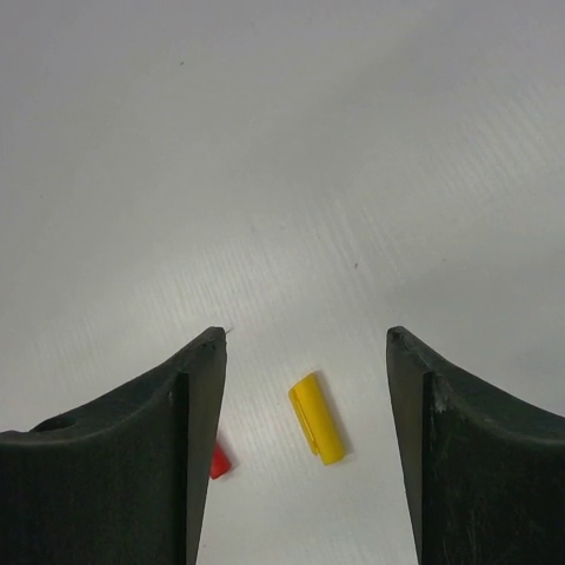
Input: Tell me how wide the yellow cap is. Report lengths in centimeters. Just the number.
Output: 1.5
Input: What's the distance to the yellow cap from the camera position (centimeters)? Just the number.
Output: 21.6
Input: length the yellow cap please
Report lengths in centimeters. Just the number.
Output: 3.9
